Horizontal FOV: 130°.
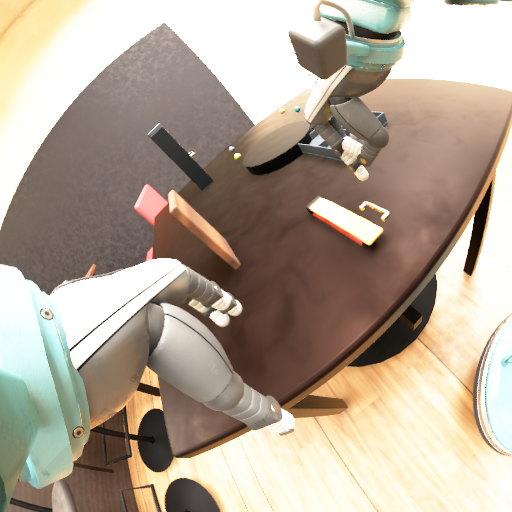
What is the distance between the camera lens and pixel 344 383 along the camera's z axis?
75.8 cm

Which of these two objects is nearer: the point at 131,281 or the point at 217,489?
the point at 131,281

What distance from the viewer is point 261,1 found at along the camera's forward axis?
1182mm

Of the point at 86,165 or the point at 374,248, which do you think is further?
the point at 86,165

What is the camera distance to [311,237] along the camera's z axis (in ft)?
0.975

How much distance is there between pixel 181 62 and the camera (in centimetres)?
131.1

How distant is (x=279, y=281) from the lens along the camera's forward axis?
28.6 centimetres

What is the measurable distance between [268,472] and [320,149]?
1170mm

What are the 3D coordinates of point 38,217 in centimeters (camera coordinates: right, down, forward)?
(-205.5, -36.4, 139.4)

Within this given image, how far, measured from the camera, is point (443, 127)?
0.810 ft

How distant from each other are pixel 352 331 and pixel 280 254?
153 mm

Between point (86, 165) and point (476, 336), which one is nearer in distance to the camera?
point (476, 336)

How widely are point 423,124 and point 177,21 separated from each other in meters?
2.232

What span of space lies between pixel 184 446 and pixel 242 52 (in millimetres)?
2482

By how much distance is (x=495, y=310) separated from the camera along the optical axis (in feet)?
1.633

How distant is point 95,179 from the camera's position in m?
1.525

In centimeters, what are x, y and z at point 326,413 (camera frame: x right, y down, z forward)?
(22.0, 49.2, 55.9)

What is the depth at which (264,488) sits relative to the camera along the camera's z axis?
0.600 metres

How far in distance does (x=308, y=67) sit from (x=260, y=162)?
42.7 cm

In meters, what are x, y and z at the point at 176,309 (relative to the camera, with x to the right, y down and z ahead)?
(-0.032, 0.021, 0.084)

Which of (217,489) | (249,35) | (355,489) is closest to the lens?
(355,489)

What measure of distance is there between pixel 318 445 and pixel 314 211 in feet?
2.937

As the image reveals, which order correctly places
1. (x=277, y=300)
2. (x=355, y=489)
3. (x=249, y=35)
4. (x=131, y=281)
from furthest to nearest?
(x=249, y=35), (x=355, y=489), (x=277, y=300), (x=131, y=281)
